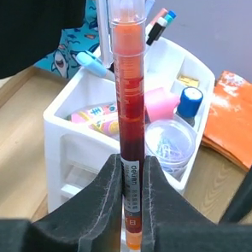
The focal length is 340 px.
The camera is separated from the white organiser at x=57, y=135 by 36.9 centimetres.
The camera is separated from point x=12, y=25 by 41.5 centimetres.
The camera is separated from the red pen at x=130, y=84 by 11.1 centimetres.
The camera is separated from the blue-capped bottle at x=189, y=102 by 40.6 centimetres.
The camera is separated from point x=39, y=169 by 62.2 centimetres.
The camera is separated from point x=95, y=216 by 8.2 centimetres.
